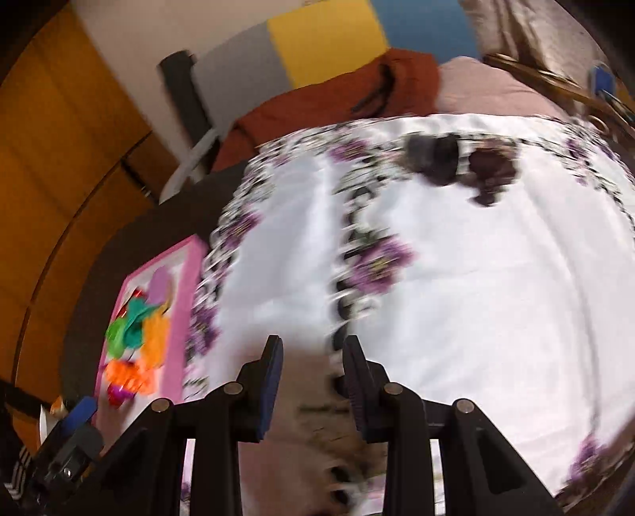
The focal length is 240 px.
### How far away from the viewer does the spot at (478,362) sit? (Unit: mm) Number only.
130

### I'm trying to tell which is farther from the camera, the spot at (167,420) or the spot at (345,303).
spot at (345,303)

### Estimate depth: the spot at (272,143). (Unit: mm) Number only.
401

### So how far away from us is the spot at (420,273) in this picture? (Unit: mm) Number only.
182

